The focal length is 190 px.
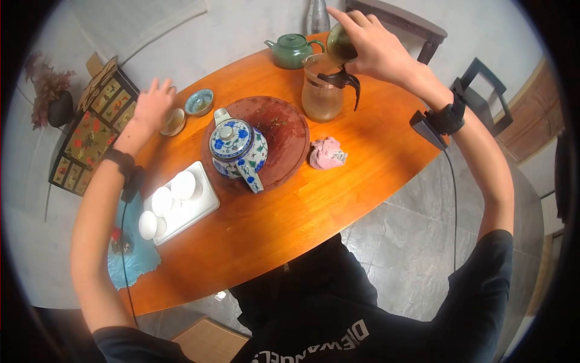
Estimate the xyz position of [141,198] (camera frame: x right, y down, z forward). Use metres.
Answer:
(-0.400, 0.062, 0.398)

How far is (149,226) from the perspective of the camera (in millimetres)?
303

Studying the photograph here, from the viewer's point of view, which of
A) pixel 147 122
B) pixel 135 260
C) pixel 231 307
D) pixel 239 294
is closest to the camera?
pixel 147 122

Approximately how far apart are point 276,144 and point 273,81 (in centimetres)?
21.6

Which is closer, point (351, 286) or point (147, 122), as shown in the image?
point (147, 122)

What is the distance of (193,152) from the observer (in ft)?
1.41

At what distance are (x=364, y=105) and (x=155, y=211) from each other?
1.820 ft

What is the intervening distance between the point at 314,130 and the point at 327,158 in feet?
0.31

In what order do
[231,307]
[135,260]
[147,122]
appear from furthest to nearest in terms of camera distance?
[231,307], [135,260], [147,122]

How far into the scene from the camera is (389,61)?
0.18 m

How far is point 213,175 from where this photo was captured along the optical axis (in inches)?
14.86

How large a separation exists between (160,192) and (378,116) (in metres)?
0.54

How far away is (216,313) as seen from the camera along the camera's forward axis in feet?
2.82

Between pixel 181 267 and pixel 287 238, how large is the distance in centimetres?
25.0

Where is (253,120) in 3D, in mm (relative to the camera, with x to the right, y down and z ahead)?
(-75, -130, 418)

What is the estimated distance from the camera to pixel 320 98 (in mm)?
341

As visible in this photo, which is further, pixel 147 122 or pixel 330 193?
pixel 330 193

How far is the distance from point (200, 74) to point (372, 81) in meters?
1.25

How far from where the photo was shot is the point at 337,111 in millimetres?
387

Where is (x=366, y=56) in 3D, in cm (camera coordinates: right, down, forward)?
(11.2, -16.6, 20.1)

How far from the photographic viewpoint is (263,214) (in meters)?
0.36

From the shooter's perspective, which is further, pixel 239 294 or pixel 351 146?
pixel 239 294

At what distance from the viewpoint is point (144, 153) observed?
43.8cm
